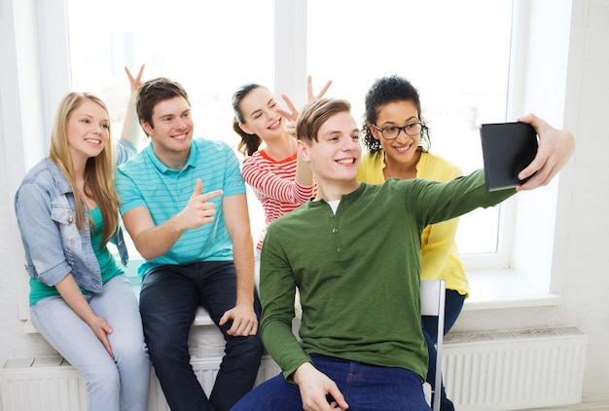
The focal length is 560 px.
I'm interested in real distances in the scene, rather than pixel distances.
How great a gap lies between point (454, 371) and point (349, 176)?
42.4 inches

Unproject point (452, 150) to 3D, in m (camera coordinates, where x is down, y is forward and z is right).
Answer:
(-0.25, 2.55, 0.68)

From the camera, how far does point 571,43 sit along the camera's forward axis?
2170 mm

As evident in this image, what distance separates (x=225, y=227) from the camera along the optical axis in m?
2.18

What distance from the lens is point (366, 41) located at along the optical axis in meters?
2.38

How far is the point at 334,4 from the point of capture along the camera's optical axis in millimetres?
2326

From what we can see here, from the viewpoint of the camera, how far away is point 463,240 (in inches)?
103

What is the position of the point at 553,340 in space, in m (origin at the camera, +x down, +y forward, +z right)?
(0.54, 2.23, 0.99)

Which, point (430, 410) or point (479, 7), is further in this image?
point (479, 7)

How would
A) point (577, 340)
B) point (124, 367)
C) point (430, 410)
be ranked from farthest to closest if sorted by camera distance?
point (577, 340) → point (124, 367) → point (430, 410)

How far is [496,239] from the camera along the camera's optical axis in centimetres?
264

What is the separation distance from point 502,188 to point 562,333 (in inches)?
53.0

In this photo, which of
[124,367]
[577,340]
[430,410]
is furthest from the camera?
[577,340]

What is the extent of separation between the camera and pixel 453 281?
196 cm

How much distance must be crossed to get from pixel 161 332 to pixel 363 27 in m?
1.48

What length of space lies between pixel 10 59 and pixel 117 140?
1.53 feet

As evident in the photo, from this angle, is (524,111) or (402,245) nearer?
(402,245)

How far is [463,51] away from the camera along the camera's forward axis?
8.15 feet

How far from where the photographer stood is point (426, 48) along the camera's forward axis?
2.44m

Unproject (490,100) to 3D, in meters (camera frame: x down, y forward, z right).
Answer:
(-0.48, 2.54, 0.85)

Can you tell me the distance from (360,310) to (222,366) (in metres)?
0.61

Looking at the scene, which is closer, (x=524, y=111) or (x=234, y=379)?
(x=234, y=379)

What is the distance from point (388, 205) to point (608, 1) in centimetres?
142
